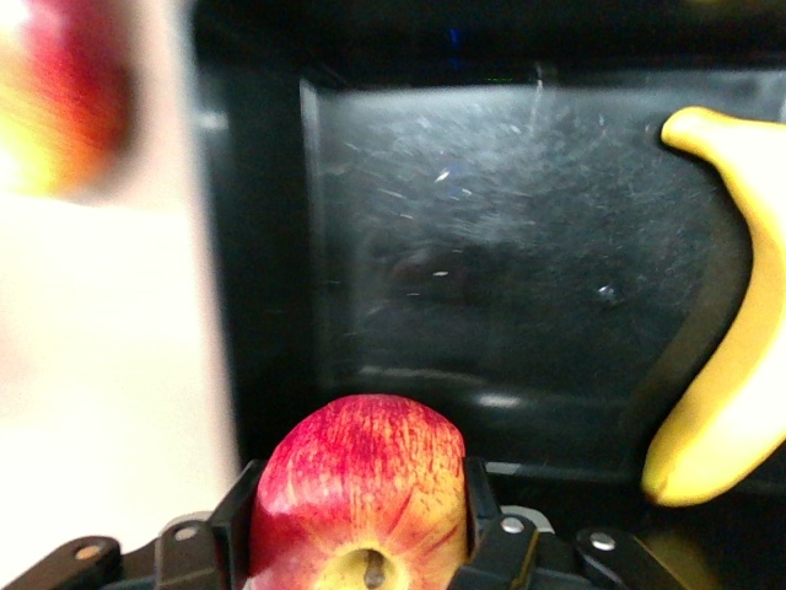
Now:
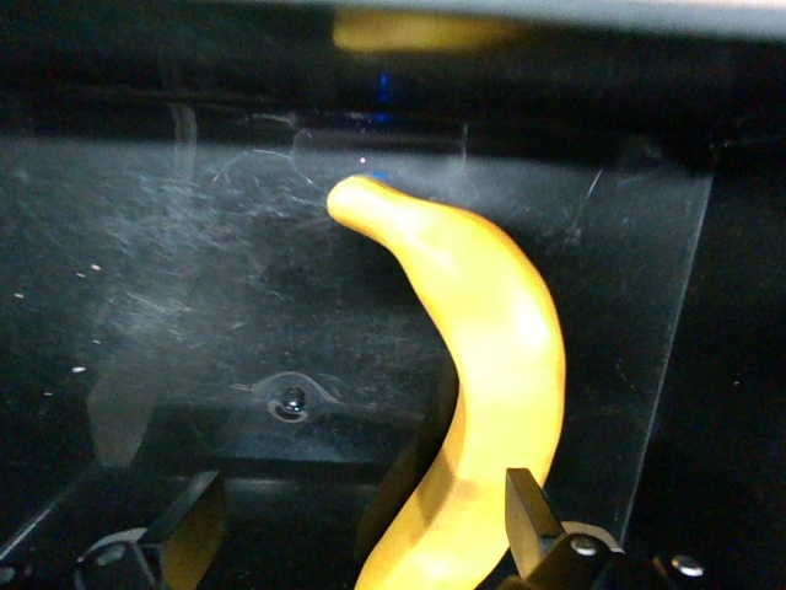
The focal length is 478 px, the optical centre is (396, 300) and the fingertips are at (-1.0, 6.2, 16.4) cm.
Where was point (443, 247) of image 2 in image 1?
[770, 156]
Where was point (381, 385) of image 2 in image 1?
[679, 282]
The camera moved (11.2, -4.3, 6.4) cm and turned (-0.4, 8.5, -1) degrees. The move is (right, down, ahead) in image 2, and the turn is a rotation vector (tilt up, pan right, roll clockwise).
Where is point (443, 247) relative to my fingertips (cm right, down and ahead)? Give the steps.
Match in image 1: (770, 156)
Lens distortion: small
Corrected for the turn = (770, 156) rotated by (0.4, -8.5, 1) degrees = (670, 172)
Disparity in x = 670 - 443 = 227 px
Pixels from centre = 670 - 396 = 274 px
Depth = (focal length × move right - pixels from centre × move ahead) / disparity = (478 × 11.2 - 274 × 6.4) / 227 = (5353.6 - 1753.6) / 227 = 3600 / 227 = 15.9 cm
Right of the camera = (x - centre x) × depth / focal length = (443 - 396) × 15.9 / 478 = 1.6 cm
Down from the camera = (y - centre y) × depth / focal length = (247 - 300) × 15.9 / 478 = -1.8 cm
Offset = (right, down, depth) - fingertips = (1.6, -1.8, 15.9) - (-1.0, 6.2, 16.4) = (2.6, -8.0, -0.5) cm
Would closing now pinch that exact spot? no
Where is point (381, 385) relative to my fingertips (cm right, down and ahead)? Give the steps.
Match in image 1: (679, 282)
Lens distortion: small
Corrected for the turn = (679, 282) rotated by (0.4, -8.5, 1) degrees = (591, 284)
Disparity in x = 591 - 381 = 210 px
Pixels from centre = 591 - 396 = 195 px
Depth = (focal length × move right - pixels from centre × move ahead) / disparity = (478 × 11.2 - 195 × 6.4) / 210 = (5353.6 - 1248) / 210 = 4105.6 / 210 = 19.6 cm
Right of the camera = (x - centre x) × depth / focal length = (381 - 396) × 19.6 / 478 = -0.6 cm
Down from the camera = (y - centre y) × depth / focal length = (385 - 300) × 19.6 / 478 = 3.5 cm
Offset = (right, down, depth) - fingertips = (-0.6, 3.5, 19.6) - (-1.0, 6.2, 16.4) = (0.4, -2.7, 3.2) cm
Would closing now pinch that exact spot? no
